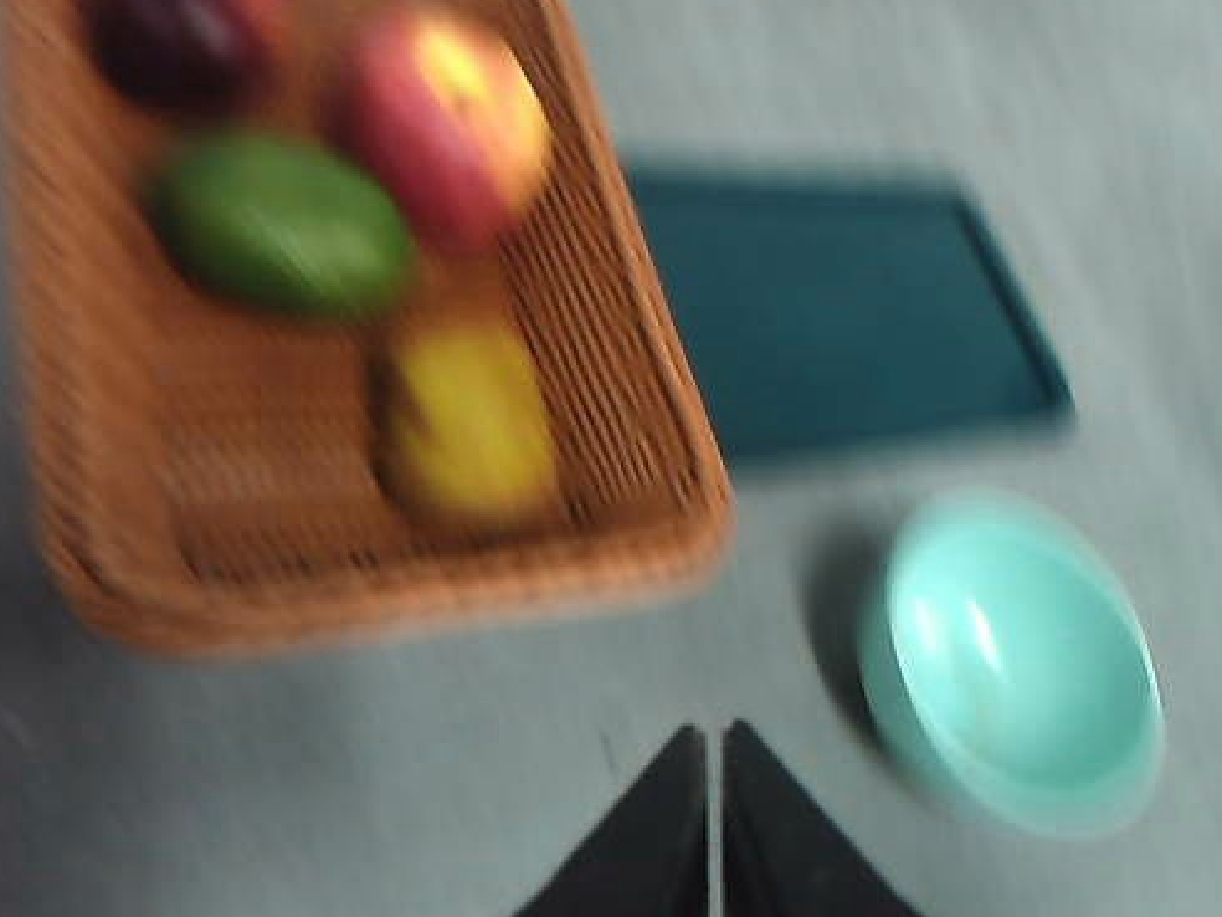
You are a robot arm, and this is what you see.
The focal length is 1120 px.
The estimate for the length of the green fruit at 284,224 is 0.087 m.
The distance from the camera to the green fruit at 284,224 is 0.359 m.
